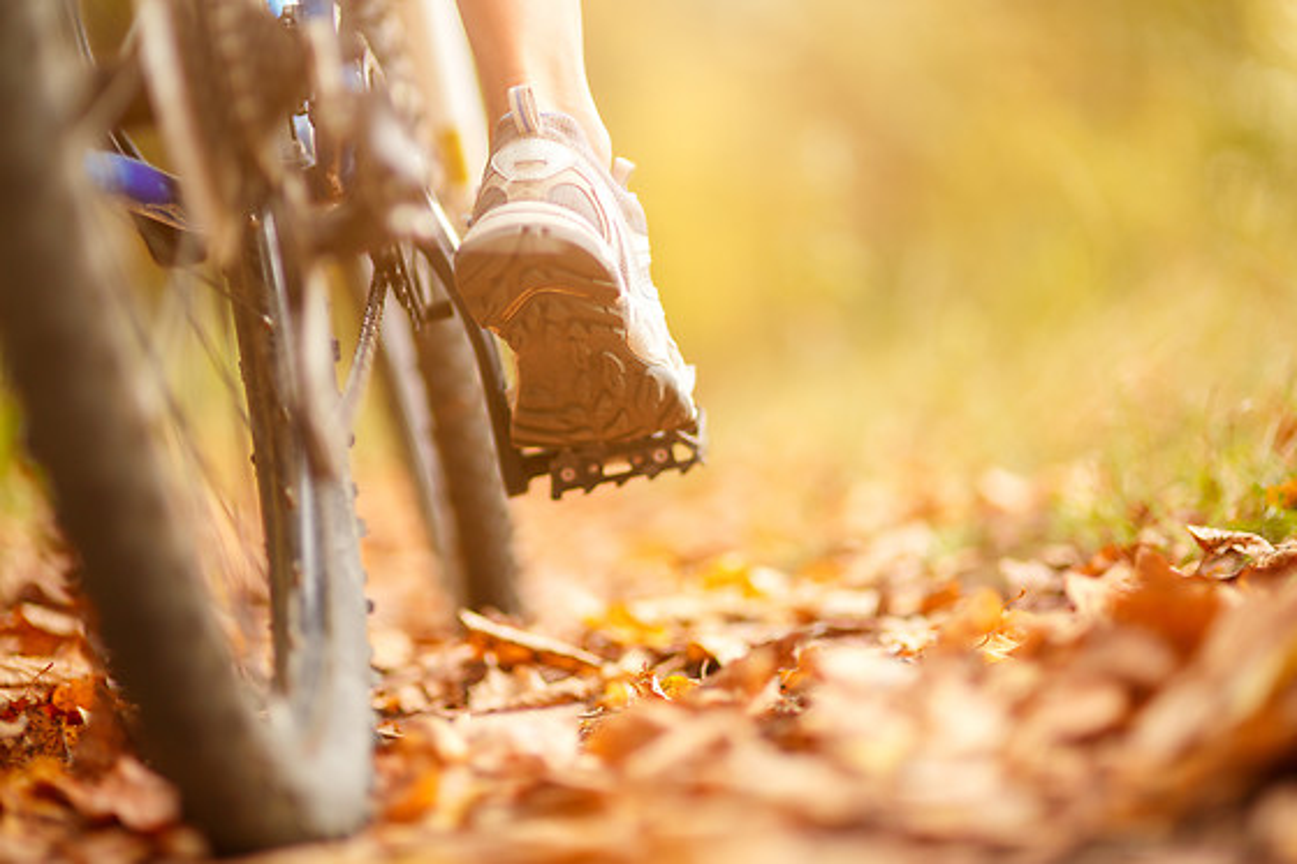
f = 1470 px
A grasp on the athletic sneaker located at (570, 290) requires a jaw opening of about 9.1 cm.
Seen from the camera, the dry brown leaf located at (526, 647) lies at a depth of 83.0 cm.
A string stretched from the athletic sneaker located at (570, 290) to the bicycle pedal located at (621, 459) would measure 14.0 cm.
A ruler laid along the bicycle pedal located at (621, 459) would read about 9.8 cm.
